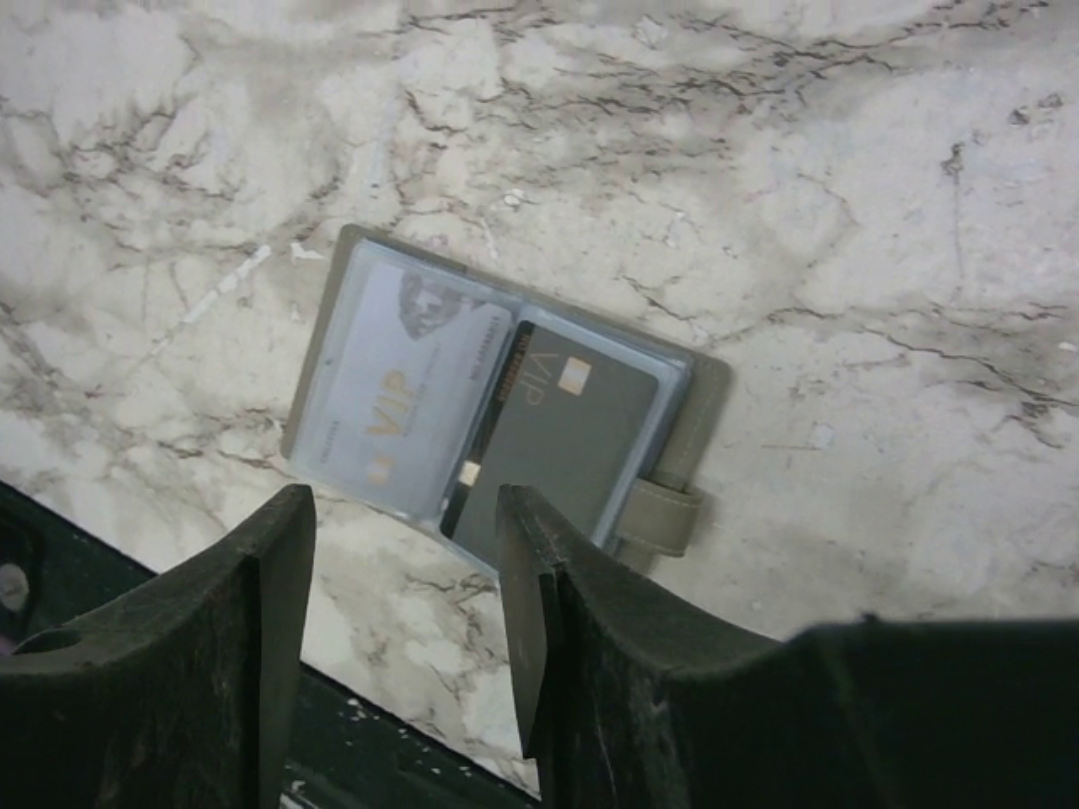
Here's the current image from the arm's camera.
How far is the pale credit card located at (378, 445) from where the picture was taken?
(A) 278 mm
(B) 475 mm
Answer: A
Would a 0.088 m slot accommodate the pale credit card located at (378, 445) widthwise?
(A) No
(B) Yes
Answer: B
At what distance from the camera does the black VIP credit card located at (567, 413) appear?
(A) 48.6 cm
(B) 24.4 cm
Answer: B
